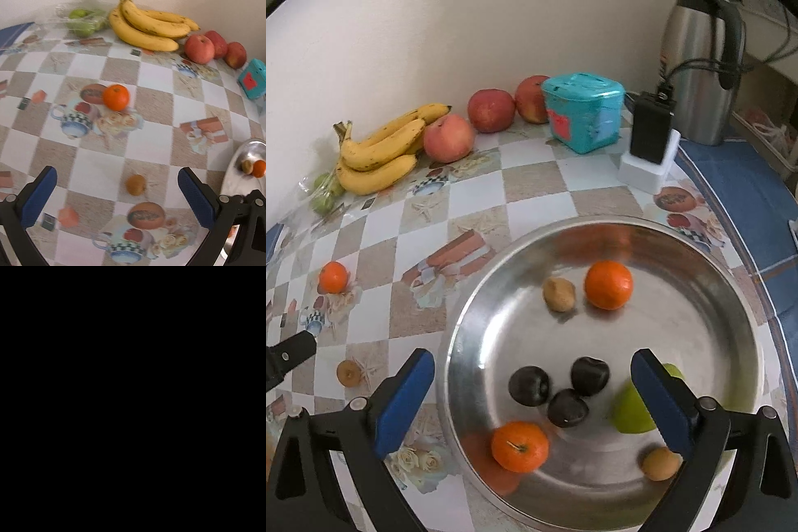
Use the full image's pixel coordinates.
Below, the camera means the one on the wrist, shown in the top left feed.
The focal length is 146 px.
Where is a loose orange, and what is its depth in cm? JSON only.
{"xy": [116, 97], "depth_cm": 20.2}
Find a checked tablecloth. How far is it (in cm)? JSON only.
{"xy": [89, 57], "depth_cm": 27.2}
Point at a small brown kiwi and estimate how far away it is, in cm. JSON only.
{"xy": [135, 184], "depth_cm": 16.3}
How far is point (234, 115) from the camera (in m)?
0.231
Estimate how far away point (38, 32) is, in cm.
33.0
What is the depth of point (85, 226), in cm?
15.6
